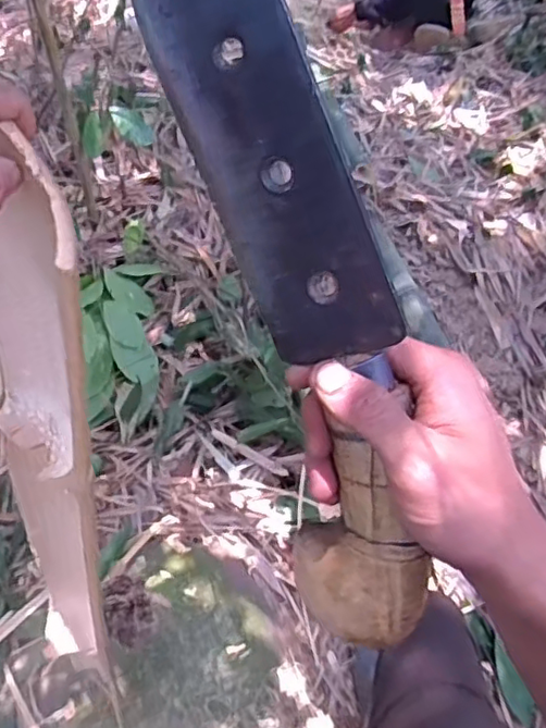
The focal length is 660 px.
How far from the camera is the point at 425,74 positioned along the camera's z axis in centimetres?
244.9

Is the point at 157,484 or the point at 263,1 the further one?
the point at 157,484

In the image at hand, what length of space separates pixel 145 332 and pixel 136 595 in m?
0.94

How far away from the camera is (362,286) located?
0.910ft

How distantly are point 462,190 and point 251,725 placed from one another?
1.57 metres

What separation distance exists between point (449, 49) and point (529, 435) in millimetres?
1705

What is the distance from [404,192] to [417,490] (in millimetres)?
1835

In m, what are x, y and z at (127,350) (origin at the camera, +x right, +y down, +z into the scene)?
(-0.359, -0.035, 1.615)

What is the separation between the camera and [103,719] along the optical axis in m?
1.07

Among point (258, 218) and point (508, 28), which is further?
point (508, 28)

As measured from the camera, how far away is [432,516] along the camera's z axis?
27.1 cm

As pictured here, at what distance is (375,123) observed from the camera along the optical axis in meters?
2.26

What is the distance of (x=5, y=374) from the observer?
0.41 m

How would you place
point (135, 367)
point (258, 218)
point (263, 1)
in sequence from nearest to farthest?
1. point (263, 1)
2. point (258, 218)
3. point (135, 367)

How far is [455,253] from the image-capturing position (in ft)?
6.17

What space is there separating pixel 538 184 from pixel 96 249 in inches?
53.60

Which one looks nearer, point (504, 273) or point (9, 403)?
point (9, 403)

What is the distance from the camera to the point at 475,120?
7.496 ft

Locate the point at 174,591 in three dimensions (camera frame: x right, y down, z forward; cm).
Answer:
(-17.4, 39.6, 119.0)

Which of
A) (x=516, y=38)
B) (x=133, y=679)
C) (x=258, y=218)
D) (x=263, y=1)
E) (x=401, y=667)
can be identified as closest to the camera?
(x=263, y=1)

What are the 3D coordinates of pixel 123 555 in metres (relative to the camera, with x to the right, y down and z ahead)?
(-0.286, 0.361, 1.283)

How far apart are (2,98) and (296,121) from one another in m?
0.12

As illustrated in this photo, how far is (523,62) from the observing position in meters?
2.37
